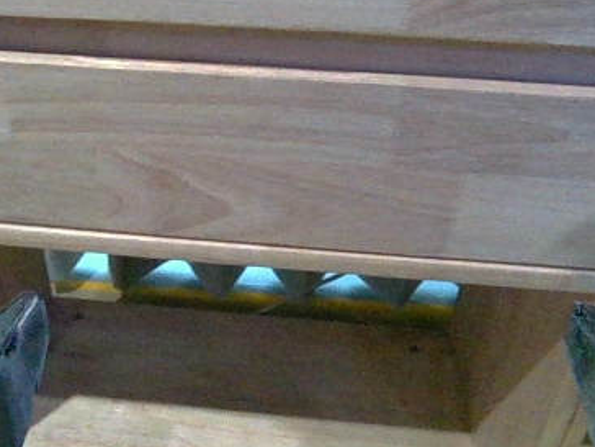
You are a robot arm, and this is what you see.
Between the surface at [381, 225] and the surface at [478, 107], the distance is 0.102 meters.
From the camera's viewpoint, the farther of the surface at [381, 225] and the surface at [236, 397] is the surface at [236, 397].
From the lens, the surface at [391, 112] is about 0.397 meters away.
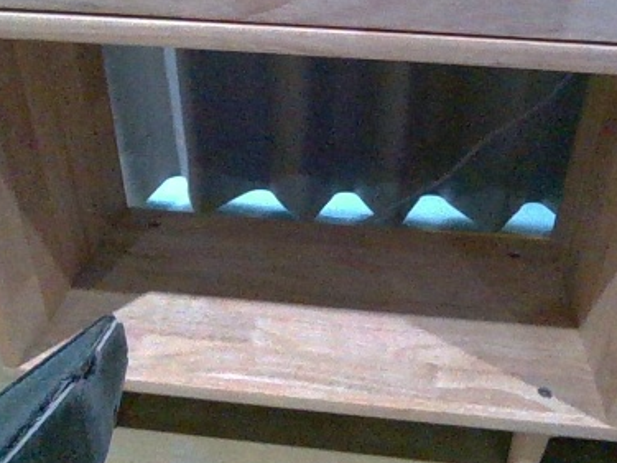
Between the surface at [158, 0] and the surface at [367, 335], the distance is 0.399 meters.
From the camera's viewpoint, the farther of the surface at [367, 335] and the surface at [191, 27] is the surface at [367, 335].
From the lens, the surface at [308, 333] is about 0.682 meters away.
